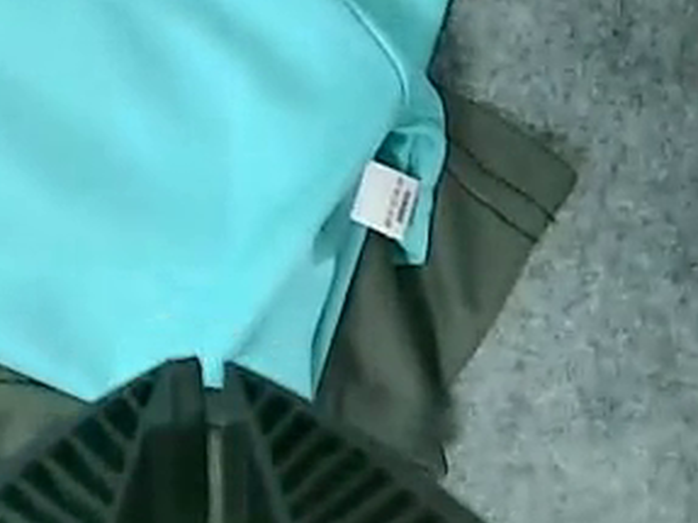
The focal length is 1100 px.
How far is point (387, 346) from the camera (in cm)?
22.9
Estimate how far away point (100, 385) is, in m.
0.201
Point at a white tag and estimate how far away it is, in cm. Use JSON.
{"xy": [387, 195], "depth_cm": 22.1}
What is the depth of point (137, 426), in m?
0.117
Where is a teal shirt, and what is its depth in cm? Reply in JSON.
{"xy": [32, 62], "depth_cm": 20.0}
